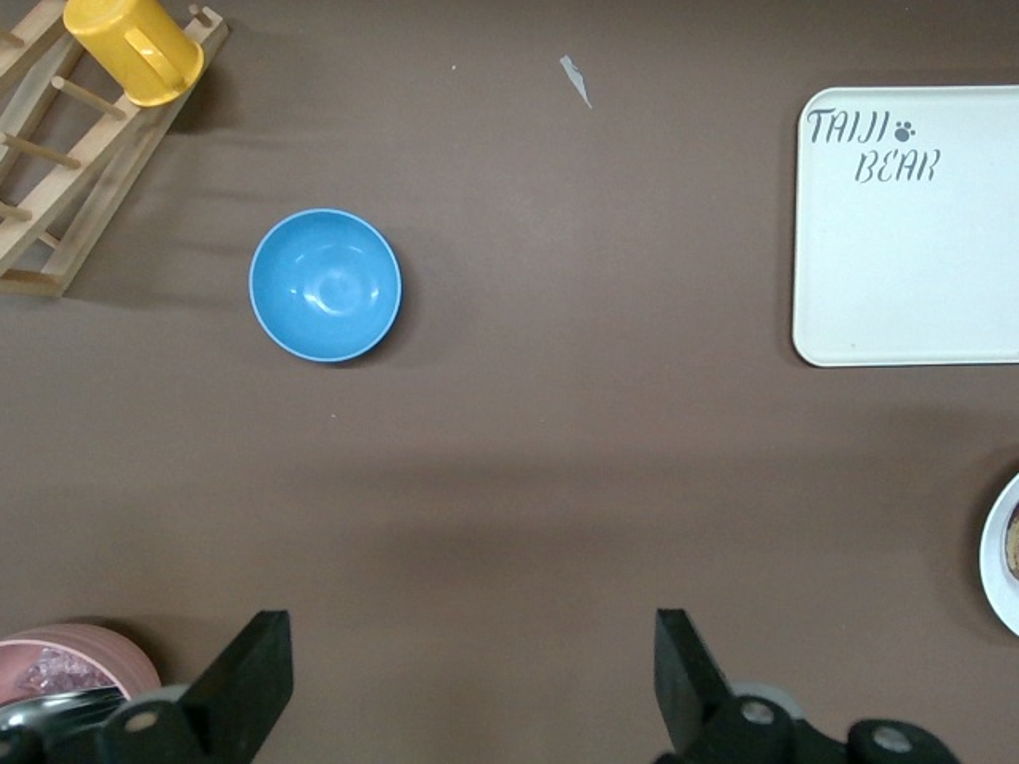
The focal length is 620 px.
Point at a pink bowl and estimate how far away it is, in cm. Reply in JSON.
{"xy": [97, 645], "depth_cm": 56.7}
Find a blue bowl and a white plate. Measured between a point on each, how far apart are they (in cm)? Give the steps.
Blue bowl: at (324, 282), depth ≈ 57.9 cm
White plate: at (908, 183), depth ≈ 59.5 cm
Gap across the image ≈ 57.2 cm
Depth gap = 59.5 − 57.9 = 1.6 cm
Distance = √(gap across the image² + depth gap²) = √(57.2² + 1.6²) = 57.2 cm
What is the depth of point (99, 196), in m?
0.564
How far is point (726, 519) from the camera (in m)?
0.628
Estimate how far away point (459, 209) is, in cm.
58.9
